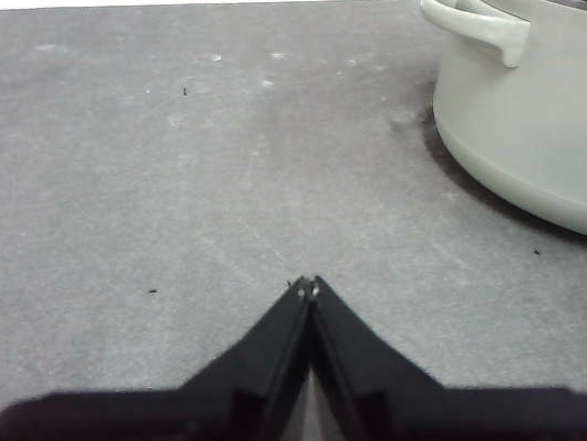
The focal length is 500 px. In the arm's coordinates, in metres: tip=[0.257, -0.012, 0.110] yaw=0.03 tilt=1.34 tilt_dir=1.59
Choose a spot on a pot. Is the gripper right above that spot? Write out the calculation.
Pot: at (544, 97)
Going straight down, the gripper lands: below the image
Error right in the image: about 0.124 m
Error up in the image: about 0.150 m
Image right, in the arm's axes = (cos(yaw), sin(yaw)) = (cos(0.03), sin(0.03)) = (1.000, 0.030)
Image up, in the arm's axes = (-sin(yaw), cos(yaw)) = (-0.030, 1.000)
Move = error right * image right + error up * image up = 0.124 * (1.000, 0.030) + 0.150 * (-0.030, 1.000) = (0.119, 0.154) m
New position = tip + move = (0.257, -0.012) + (0.119, 0.154) = (0.376, 0.142) m
Distance to move = sqrt(0.119^2 + 0.154^2) = 0.195 m
Lined up (within 0.02 m)? 0.195 >= 0.02, so no
